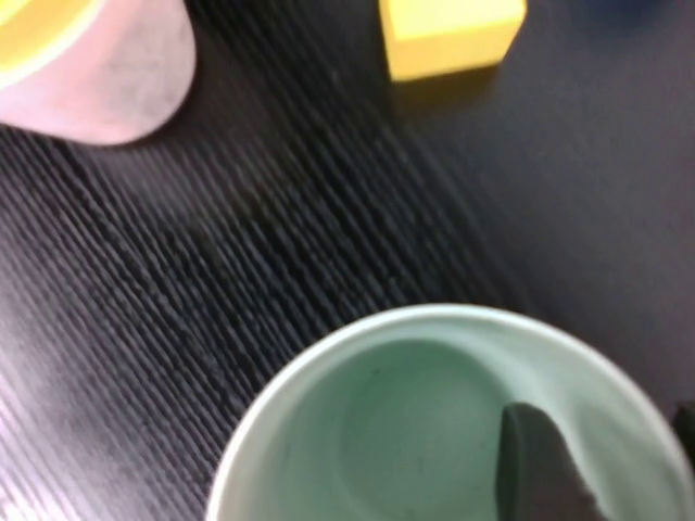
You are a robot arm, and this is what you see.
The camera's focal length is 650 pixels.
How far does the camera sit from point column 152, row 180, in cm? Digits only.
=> 22.8
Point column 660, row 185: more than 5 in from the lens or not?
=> Yes.
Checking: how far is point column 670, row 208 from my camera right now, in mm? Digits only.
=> 217
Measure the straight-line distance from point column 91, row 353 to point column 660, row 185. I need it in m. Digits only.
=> 0.199
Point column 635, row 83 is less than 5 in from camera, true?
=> No.
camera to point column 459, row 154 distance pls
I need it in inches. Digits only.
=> 8.8
